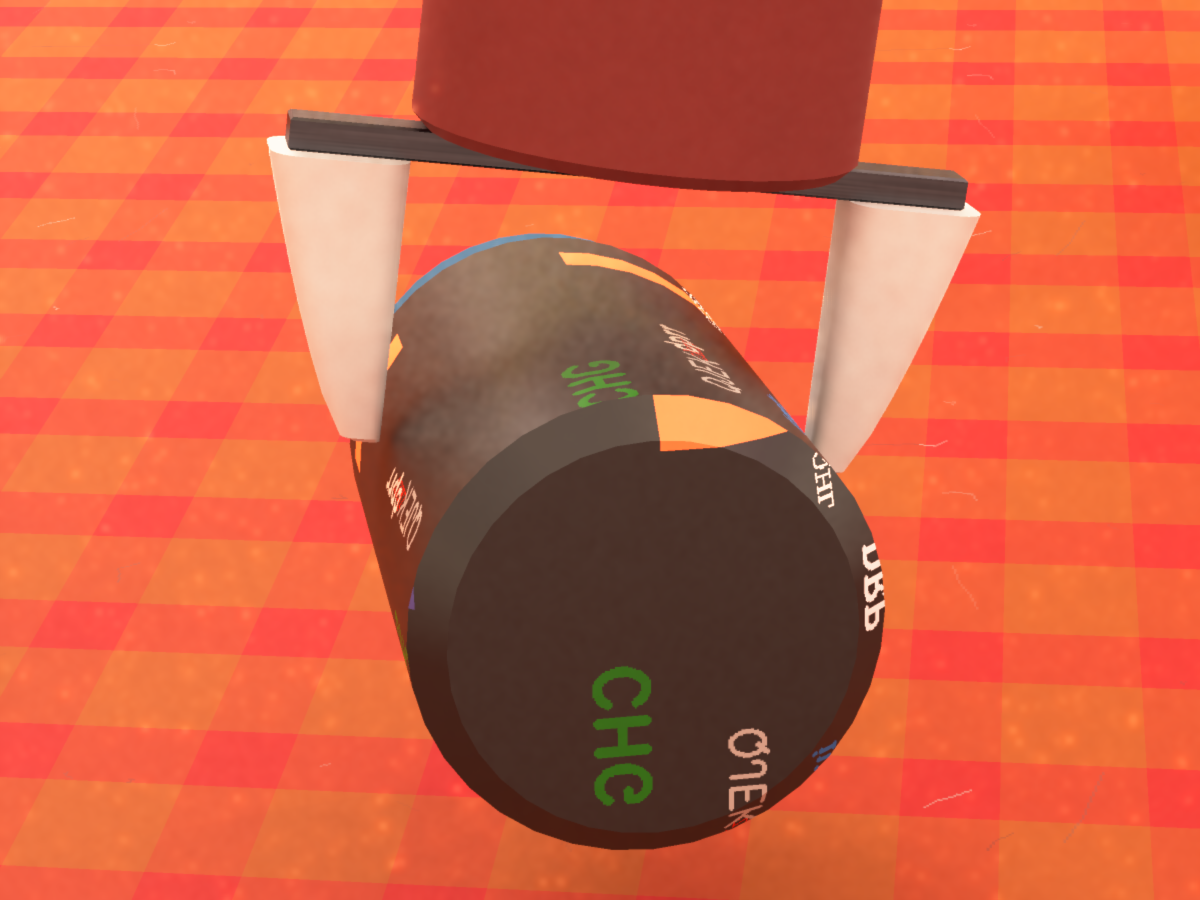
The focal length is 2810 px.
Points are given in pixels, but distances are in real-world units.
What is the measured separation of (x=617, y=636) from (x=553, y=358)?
53mm

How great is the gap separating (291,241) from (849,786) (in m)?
0.18

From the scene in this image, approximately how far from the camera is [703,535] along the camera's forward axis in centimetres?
46.1

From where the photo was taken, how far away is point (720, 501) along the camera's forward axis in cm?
46.0

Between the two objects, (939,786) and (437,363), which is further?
(939,786)

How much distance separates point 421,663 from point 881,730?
184mm

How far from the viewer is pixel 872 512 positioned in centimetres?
70.5

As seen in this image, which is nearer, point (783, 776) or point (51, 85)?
point (783, 776)

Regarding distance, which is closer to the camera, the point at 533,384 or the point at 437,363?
the point at 533,384

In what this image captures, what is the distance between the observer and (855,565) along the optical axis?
0.47 m

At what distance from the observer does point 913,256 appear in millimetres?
518

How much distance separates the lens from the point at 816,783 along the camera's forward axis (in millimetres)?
605

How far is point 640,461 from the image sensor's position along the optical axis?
17.93 inches

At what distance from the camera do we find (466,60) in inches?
18.94

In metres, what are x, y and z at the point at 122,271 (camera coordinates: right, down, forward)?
(-0.145, -0.054, 0.852)

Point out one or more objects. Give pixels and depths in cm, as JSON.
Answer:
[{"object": "jar", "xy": [610, 550], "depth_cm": 45.9}]

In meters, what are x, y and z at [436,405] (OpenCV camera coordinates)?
(-0.029, -0.008, 0.500)

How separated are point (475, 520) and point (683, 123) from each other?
0.08m
